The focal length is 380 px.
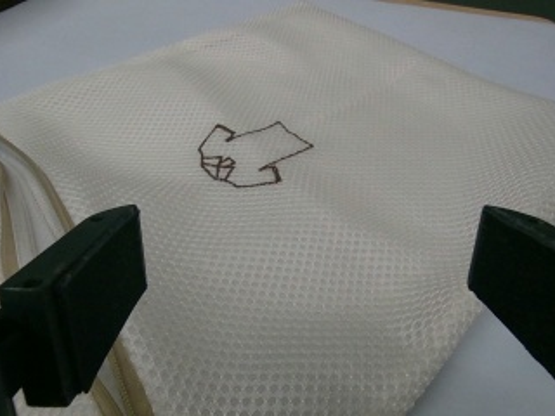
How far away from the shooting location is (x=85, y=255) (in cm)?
6.7

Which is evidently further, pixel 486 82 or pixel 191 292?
pixel 486 82

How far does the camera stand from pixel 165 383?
13.2 cm

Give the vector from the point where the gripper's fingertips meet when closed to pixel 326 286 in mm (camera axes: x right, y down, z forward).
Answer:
(14, 28, 52)

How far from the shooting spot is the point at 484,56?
320mm

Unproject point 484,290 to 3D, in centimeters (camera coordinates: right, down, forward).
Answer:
(5.1, 2.0, 9.4)

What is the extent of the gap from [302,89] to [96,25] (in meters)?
0.23

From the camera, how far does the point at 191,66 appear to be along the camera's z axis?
0.29 meters

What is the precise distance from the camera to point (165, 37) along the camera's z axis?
338mm

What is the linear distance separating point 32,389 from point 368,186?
0.592ft

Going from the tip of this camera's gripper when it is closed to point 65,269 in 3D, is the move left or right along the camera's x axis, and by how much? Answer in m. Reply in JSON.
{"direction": "left", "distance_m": 0.043}

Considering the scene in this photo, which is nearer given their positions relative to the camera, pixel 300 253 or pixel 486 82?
pixel 300 253

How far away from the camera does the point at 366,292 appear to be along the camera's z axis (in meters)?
0.16

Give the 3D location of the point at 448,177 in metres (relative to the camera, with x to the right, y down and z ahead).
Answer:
(0.098, -0.017, 0.218)

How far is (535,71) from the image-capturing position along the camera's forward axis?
0.30m

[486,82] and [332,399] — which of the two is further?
[486,82]

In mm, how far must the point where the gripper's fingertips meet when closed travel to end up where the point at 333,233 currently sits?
75

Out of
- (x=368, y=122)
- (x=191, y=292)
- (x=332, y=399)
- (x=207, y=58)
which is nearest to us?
(x=332, y=399)

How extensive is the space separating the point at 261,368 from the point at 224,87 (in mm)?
199

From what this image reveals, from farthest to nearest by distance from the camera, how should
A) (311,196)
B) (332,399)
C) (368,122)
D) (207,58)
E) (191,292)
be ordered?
1. (207,58)
2. (368,122)
3. (311,196)
4. (191,292)
5. (332,399)

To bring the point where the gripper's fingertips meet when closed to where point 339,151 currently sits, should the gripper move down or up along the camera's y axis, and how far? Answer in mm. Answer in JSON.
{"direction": "up", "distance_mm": 41}

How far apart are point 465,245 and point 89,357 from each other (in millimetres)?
173

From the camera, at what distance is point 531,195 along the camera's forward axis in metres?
0.20

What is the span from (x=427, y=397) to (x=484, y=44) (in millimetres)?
316

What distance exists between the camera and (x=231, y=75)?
283 millimetres

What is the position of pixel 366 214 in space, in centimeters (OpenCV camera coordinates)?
(4.6, 0.3, 19.6)

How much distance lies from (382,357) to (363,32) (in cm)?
27.7
